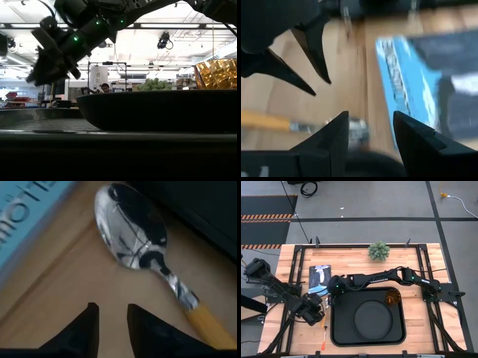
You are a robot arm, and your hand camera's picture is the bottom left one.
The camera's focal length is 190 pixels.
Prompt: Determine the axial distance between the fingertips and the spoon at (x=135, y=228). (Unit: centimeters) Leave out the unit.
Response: 4.0

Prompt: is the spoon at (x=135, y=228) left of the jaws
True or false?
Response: False

